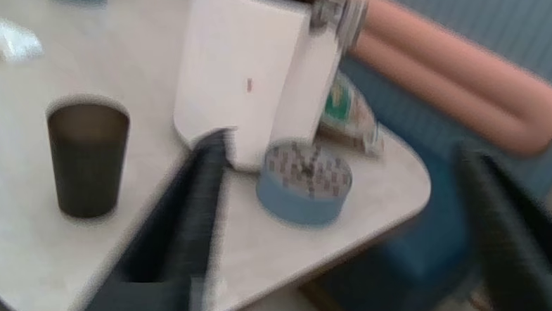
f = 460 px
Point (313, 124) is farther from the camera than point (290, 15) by 12.9 centimeters.
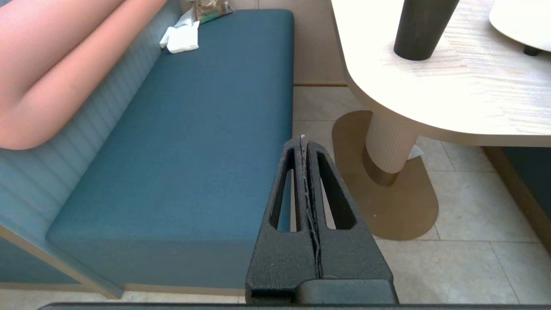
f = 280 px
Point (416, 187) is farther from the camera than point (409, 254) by 17.2 centimeters.
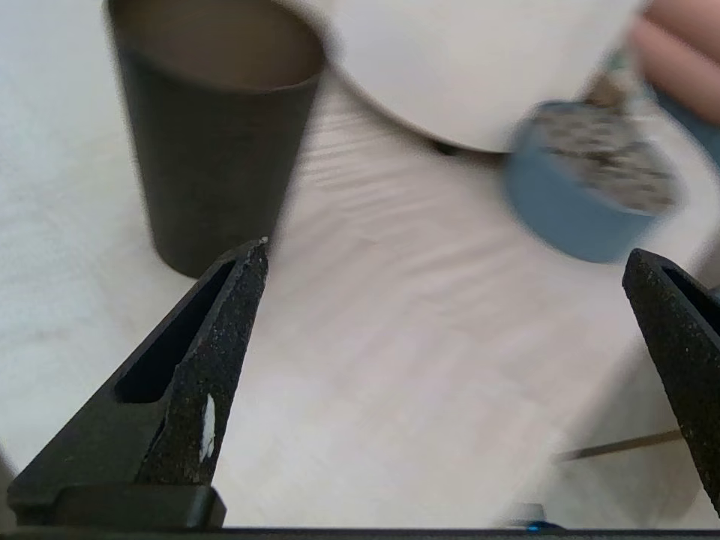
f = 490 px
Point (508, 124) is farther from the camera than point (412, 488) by 13.6 centimeters.
